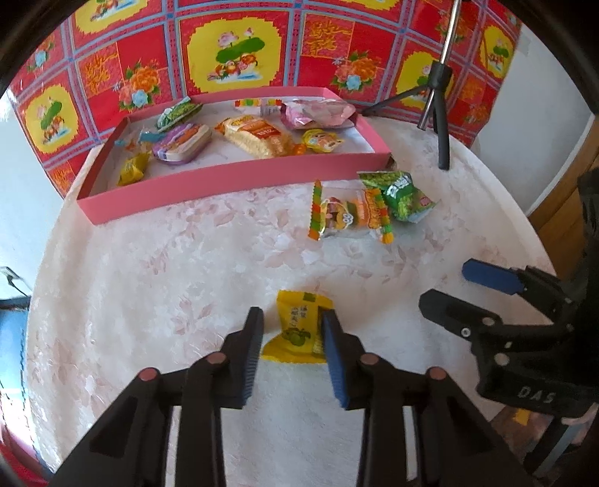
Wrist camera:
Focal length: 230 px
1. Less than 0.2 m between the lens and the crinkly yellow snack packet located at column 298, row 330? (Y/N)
Y
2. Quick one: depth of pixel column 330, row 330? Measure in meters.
~0.100 m
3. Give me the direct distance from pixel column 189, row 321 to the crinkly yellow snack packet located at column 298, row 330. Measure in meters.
~0.065 m
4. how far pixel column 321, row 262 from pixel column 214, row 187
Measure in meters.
~0.099 m
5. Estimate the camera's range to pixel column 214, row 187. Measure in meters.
~0.166 m
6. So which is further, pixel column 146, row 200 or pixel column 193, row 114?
Pixel column 193, row 114
